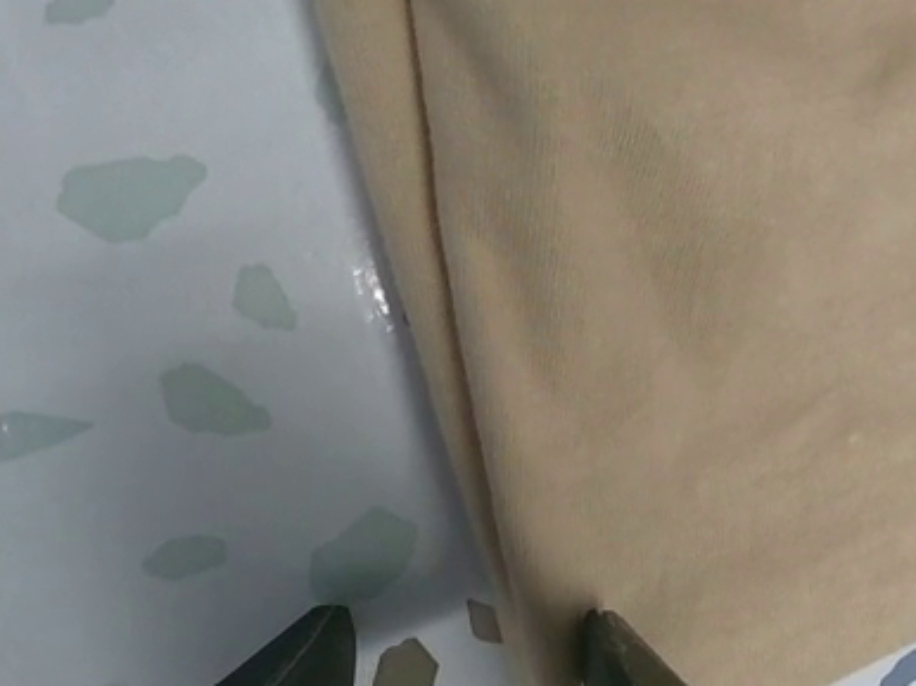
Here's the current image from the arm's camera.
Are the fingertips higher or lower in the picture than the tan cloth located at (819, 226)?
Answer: Lower.
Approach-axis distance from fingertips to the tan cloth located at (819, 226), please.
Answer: 1.5 in.
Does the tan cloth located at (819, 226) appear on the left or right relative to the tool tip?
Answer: Right.
